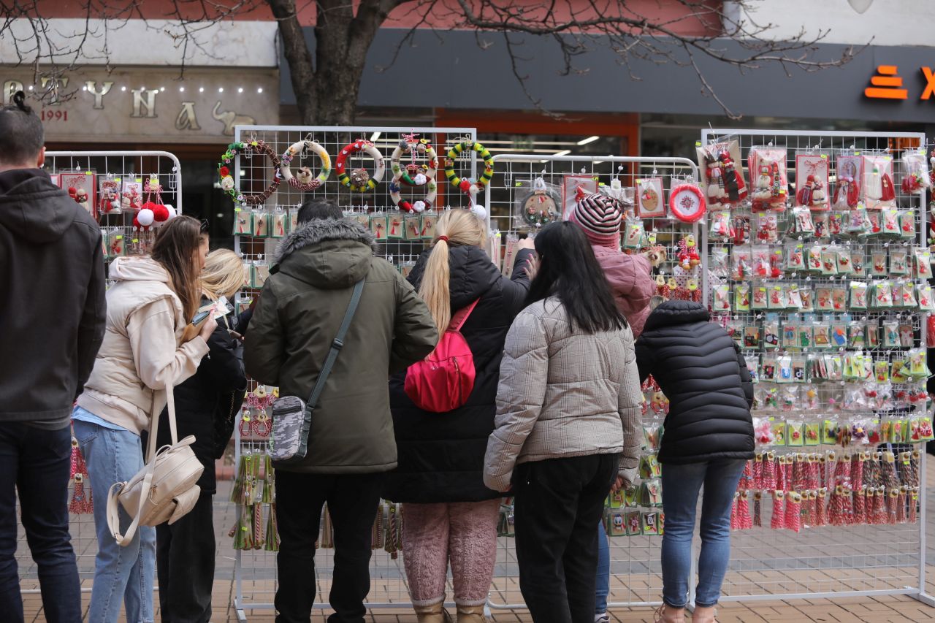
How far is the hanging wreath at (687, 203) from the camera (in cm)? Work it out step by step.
Edge pixels: (687, 183), (687, 223)
Real size ~ 21.9 cm
Size in pixels = 223 - 183 = 40 px
Focal length ~ 1010 px
Depth = focal length * real size / size in pixels = 1010 * 21.9 / 40 = 553.0 cm
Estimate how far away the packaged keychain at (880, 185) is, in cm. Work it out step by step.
Edge pixels: (876, 155), (879, 208)
Real size ~ 29.9 cm
Size in pixels = sqrt((879 - 876)**2 + (208 - 155)**2) = 53 px
Depth = focal length * real size / size in pixels = 1010 * 29.9 / 53 = 569.8 cm
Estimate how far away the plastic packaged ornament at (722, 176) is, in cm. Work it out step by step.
Edge pixels: (717, 142), (729, 204)
Real size ~ 34.6 cm
Size in pixels = sqrt((729 - 717)**2 + (204 - 142)**2) = 63 px
Depth = focal length * real size / size in pixels = 1010 * 34.6 / 63 = 554.7 cm
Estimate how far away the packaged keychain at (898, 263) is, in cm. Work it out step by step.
Edge pixels: (898, 246), (898, 276)
Real size ~ 16.9 cm
Size in pixels = 276 - 246 = 30 px
Depth = focal length * real size / size in pixels = 1010 * 16.9 / 30 = 569.0 cm
